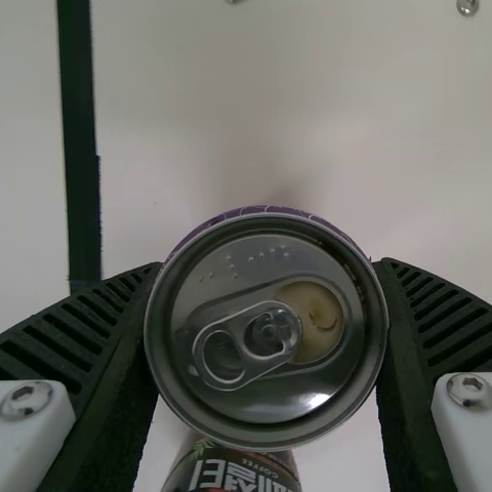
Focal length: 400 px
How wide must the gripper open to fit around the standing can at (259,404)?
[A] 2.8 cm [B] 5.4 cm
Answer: [B] 5.4 cm
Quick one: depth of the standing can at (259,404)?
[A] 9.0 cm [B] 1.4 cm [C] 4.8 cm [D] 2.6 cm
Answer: [A] 9.0 cm
